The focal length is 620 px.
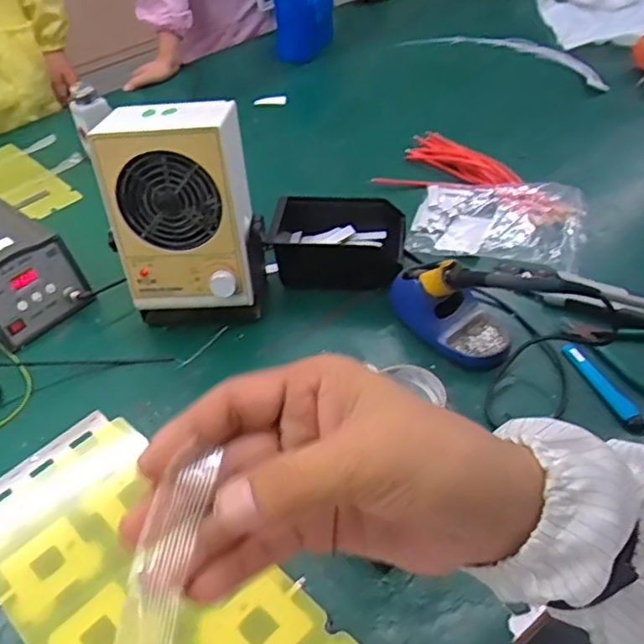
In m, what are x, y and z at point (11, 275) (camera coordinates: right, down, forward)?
(-0.372, -0.056, 0.745)

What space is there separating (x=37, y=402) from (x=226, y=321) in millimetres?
231

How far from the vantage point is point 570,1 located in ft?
4.12

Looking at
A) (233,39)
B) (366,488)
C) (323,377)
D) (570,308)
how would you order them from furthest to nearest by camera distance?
(233,39) → (570,308) → (323,377) → (366,488)

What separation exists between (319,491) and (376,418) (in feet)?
0.11

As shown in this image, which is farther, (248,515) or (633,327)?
(633,327)

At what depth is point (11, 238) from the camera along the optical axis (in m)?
0.76

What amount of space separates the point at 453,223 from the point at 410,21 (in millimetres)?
694

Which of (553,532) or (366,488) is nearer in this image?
(366,488)

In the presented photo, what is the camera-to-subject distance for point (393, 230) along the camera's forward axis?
0.81m

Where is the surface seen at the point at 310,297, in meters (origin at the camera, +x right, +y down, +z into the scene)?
(-0.014, -0.031, 0.774)

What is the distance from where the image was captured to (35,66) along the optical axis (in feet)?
3.76

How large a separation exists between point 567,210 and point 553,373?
0.27 m

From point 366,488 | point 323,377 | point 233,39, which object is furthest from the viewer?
point 233,39

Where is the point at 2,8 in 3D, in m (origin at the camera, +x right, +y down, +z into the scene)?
(-0.568, -0.556, 1.103)

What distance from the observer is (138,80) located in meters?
1.19

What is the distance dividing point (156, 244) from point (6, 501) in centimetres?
32.0

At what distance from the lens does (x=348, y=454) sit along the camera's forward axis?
215 mm

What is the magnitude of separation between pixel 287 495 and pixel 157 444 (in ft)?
0.17

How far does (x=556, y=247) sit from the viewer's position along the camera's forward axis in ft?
2.55

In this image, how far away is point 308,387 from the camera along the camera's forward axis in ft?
0.80

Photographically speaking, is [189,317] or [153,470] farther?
[189,317]

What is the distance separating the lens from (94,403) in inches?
27.24
